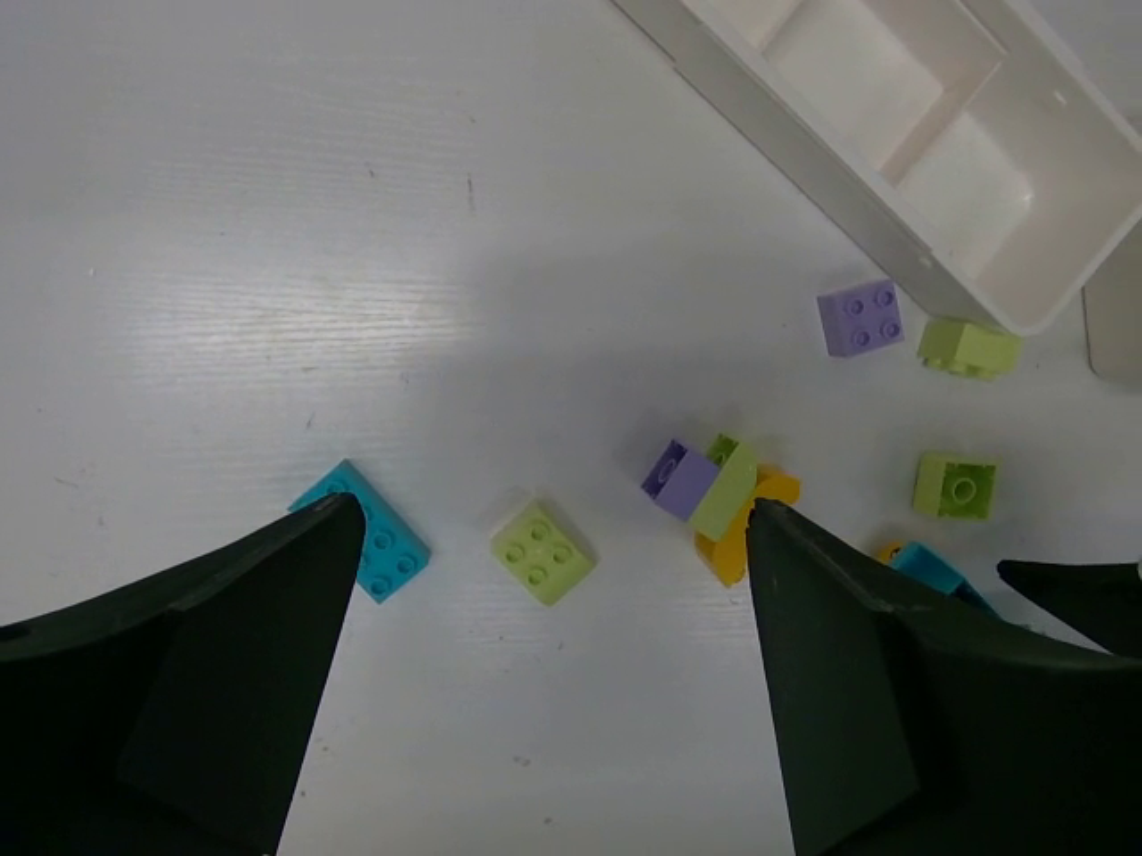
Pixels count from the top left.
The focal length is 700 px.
Let's figure out how wide the purple lego @ <862, 321> is. I need it in mm. No need to be exact.
=> 35 mm.
Judging from the image, how far is the purple lego @ <862, 321> from the cyan lego @ <395, 553>? I need it in mm. No need to be exact.
=> 253 mm.
